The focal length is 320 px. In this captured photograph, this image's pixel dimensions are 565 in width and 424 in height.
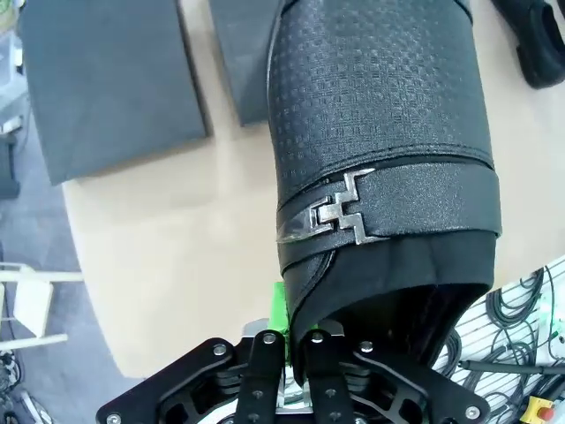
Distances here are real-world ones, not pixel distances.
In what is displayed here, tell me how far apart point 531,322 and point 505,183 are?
1.426ft

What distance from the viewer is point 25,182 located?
125.5 centimetres

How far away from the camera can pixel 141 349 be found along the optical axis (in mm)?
404

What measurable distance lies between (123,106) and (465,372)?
0.789m

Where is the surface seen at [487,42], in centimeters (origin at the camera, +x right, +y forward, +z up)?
(33.1, 38.4, 27.5)

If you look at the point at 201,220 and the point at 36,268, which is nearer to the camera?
the point at 201,220

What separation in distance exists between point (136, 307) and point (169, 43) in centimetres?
34.1

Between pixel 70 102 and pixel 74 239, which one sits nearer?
pixel 70 102

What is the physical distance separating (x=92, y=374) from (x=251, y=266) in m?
1.542

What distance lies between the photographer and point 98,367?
4.315 ft

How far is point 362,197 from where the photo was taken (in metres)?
0.093

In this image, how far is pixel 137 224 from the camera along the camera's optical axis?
0.394 metres

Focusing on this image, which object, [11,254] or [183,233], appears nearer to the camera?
[183,233]

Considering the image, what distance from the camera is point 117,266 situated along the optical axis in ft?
1.301

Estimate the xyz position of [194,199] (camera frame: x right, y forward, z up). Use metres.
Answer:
(-0.110, 0.393, 0.018)

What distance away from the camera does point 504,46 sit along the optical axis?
385 millimetres

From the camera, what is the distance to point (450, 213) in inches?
3.41

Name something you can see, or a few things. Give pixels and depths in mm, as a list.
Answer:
- black shoe (380, 132): 95 mm
